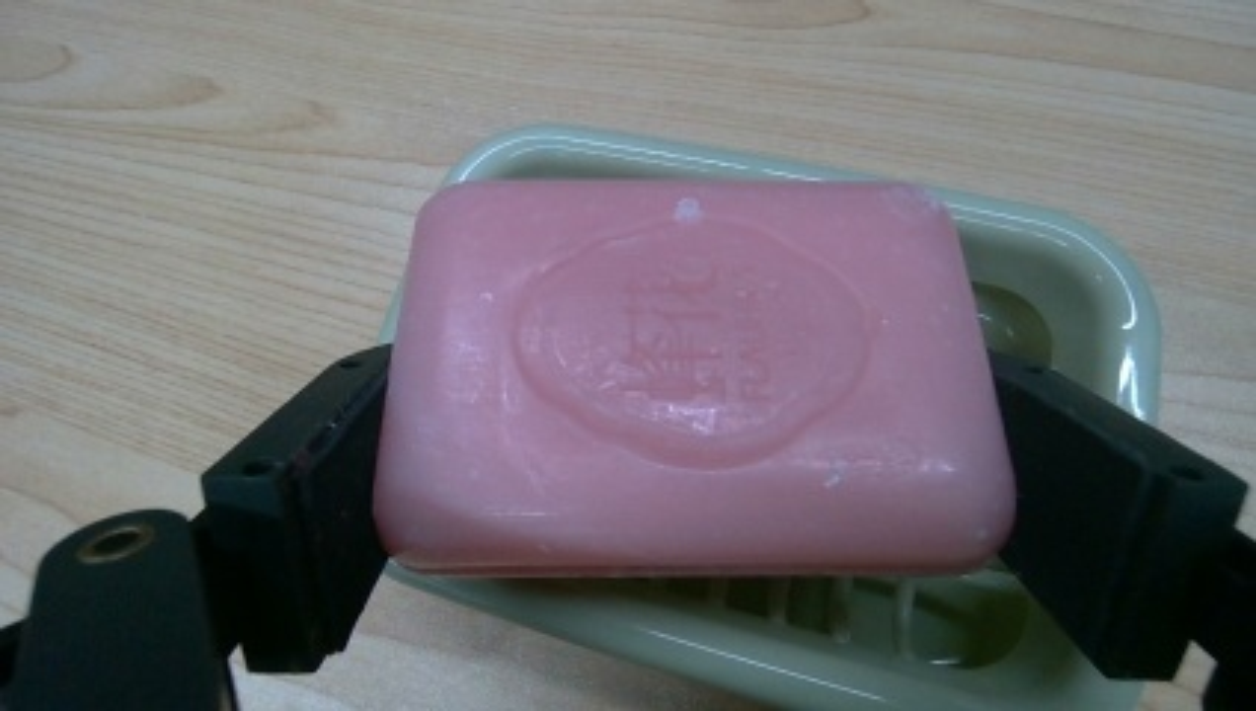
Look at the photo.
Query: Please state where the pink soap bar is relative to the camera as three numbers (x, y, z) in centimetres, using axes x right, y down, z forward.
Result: (0.7, 0.4, 7.0)
